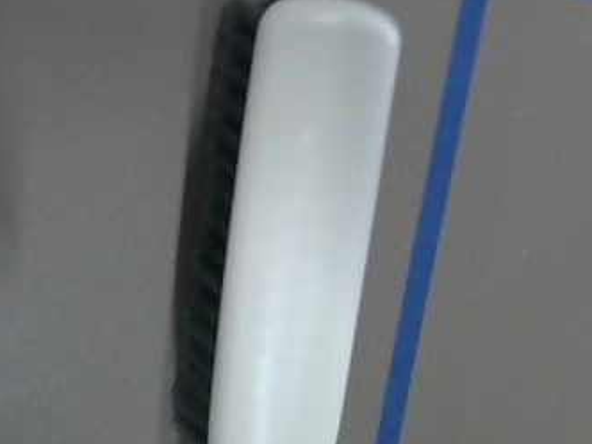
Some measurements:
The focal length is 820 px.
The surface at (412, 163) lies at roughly 28.7 cm from the camera.
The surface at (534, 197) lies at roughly 30.9 cm from the camera.
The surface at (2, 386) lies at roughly 25.1 cm from the camera.
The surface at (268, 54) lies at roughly 20.3 cm from the camera.
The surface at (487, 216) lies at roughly 30.4 cm from the camera.
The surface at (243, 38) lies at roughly 25.5 cm from the camera.
